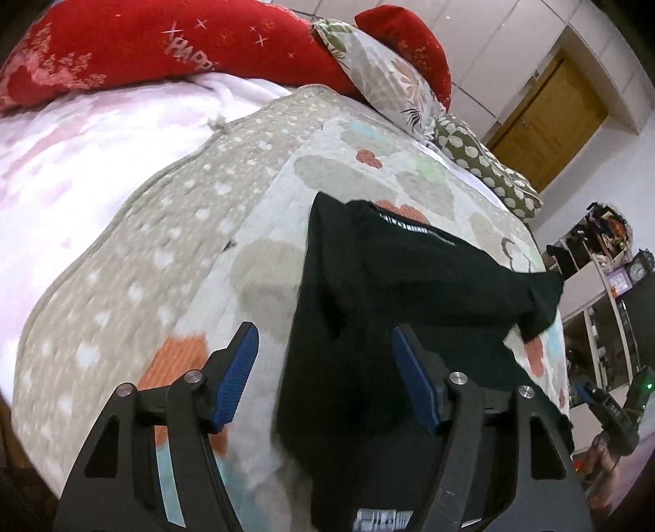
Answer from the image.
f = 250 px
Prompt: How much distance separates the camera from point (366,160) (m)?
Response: Around 0.364 m

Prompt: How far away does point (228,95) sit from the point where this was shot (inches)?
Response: Around 14.0 in

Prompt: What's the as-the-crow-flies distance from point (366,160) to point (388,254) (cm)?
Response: Around 20.1 cm

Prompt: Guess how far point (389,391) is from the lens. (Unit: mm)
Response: Around 149 mm

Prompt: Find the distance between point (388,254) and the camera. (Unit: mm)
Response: Around 236 mm

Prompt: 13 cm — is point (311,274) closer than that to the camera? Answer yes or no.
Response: No

